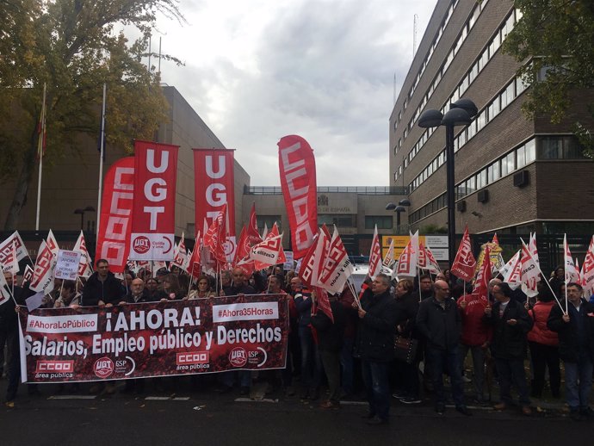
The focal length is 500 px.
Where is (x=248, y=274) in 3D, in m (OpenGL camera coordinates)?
(-0.91, -0.96, -9.31)

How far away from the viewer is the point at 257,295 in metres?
7.36

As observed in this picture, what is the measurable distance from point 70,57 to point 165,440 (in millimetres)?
23145

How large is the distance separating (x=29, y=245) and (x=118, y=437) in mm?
17215

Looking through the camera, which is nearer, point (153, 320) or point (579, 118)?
point (153, 320)

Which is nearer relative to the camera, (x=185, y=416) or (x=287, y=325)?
(x=185, y=416)

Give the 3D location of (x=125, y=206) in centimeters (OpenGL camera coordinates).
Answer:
(-337, 33, -974)

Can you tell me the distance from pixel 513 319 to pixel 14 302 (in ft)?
23.1

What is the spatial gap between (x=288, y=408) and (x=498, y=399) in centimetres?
301

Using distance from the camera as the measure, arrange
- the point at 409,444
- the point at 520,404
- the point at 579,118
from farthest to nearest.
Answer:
the point at 579,118 → the point at 520,404 → the point at 409,444

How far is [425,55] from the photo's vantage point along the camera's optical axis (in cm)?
4300

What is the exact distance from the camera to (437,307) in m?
6.61

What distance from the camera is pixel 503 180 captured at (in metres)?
24.0

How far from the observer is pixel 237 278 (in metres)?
7.60

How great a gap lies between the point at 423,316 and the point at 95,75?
21.6 meters

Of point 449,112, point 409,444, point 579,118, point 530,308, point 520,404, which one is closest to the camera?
point 409,444

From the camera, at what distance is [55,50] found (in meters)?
21.9

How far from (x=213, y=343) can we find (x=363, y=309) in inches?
91.4

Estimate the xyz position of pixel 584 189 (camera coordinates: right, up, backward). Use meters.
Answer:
(11.60, 1.34, -19.98)

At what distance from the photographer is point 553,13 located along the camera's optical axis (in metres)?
12.4

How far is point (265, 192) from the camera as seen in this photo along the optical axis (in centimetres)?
5872

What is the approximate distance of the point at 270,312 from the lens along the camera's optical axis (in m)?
7.36
